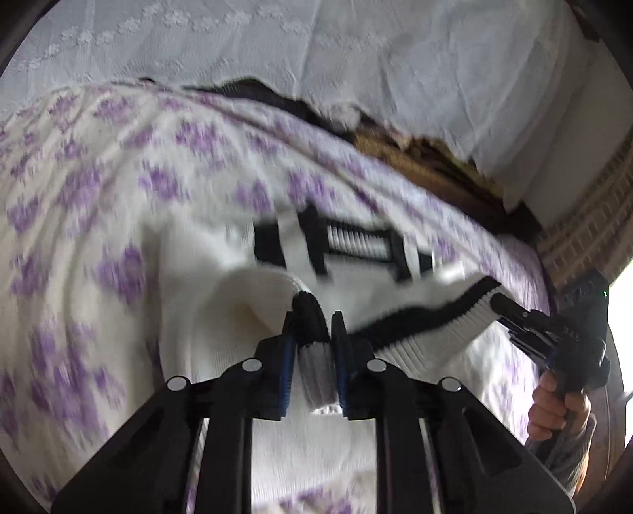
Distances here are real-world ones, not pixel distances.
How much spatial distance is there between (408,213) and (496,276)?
0.237 metres

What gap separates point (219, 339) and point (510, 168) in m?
0.907

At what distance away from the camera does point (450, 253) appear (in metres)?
0.343

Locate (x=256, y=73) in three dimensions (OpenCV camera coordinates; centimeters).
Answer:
(-11.1, -36.5, 36.4)

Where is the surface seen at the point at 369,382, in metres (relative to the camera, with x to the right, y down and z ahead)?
(0.019, 0.041, 0.073)

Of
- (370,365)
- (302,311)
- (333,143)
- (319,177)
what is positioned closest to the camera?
(370,365)

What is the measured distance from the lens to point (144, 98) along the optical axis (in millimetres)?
230

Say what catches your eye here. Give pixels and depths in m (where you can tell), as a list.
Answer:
- white lace cloth (356, 59)
- black-and-white ribbed hem (427, 336)
- small white knit garment (222, 300): 0.142 m

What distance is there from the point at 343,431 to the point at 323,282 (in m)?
0.125

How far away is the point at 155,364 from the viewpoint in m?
0.115

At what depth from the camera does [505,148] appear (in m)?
0.491

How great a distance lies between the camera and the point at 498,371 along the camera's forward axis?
0.816ft

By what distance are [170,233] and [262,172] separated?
151 millimetres

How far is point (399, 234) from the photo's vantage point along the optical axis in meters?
0.308

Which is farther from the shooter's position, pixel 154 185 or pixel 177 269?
pixel 154 185

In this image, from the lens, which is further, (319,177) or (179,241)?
(319,177)

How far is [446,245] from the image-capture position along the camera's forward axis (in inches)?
13.66

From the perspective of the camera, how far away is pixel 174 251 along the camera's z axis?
143mm
